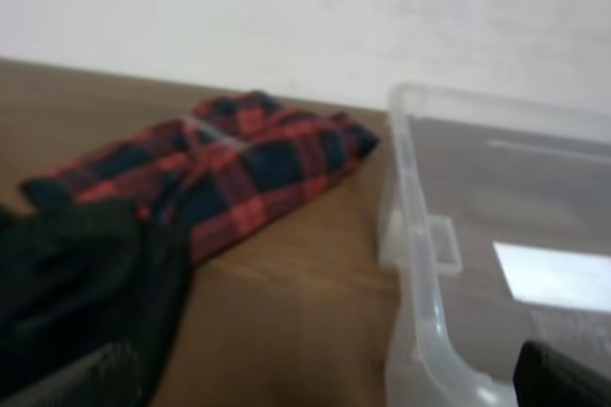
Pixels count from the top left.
I need to move sideways to line up with the container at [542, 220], and the move is 23 centimeters to the right.
In the pointing direction, the distance still to close between the jaws and the container is 29 centimeters.
